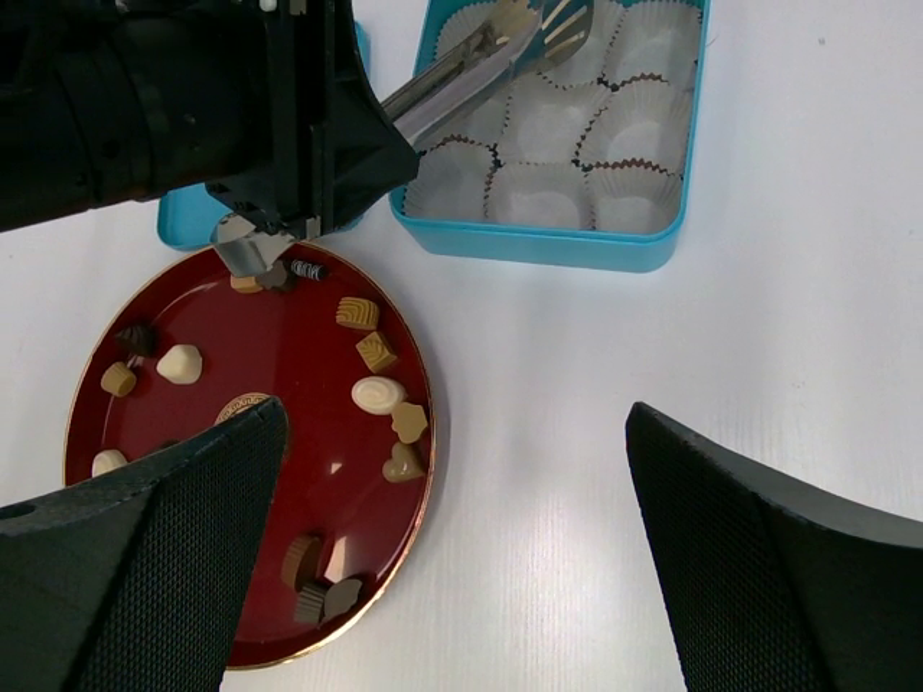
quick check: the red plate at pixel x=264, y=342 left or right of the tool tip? left
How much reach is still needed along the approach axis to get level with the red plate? ~0.197 m
